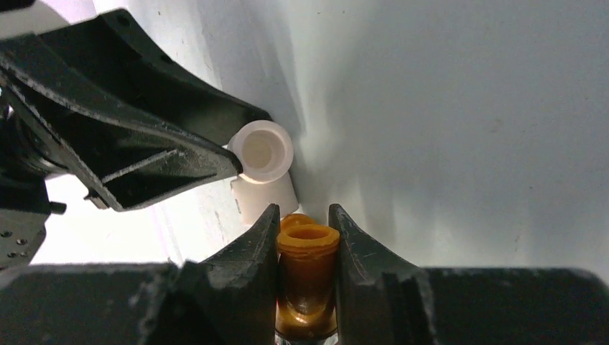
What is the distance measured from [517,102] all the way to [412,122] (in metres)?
0.037

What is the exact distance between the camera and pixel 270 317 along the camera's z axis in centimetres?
9.7

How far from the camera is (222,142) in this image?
0.708ft

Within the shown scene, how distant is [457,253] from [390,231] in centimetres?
3.2

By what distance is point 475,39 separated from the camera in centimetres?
9.5

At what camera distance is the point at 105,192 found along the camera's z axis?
0.172 m

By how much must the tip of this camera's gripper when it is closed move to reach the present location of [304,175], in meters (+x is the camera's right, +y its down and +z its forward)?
(-0.001, -0.016, 0.042)

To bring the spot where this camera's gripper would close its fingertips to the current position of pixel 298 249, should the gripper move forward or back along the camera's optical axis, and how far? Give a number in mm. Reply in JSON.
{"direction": "back", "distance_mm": 49}

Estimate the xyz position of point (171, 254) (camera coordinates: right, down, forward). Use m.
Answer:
(-0.337, 0.204, 0.768)

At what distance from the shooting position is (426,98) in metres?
0.113

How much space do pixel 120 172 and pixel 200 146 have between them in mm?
53

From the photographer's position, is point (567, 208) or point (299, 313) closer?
point (567, 208)

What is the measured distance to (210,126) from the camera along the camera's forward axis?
0.211 metres

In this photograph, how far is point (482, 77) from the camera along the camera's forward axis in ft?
0.314

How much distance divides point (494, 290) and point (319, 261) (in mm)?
73

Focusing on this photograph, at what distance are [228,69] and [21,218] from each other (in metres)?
0.184

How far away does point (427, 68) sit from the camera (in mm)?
109

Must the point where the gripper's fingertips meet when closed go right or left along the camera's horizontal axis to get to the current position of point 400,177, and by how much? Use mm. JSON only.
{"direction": "right", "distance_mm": 41}

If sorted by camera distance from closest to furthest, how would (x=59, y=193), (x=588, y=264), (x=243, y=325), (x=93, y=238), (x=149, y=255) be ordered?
(x=243, y=325)
(x=588, y=264)
(x=59, y=193)
(x=93, y=238)
(x=149, y=255)

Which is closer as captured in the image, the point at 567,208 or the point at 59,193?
the point at 567,208

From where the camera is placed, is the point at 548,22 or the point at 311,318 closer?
the point at 548,22

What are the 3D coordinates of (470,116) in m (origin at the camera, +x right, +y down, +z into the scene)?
(0.054, -0.019, 0.102)

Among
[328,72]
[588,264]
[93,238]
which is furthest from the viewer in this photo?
[93,238]

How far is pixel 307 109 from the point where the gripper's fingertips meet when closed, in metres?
0.057

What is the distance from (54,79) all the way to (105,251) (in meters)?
0.779

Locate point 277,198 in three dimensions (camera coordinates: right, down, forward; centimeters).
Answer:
(-1.8, 1.5, 19.0)

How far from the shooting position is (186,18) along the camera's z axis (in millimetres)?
271
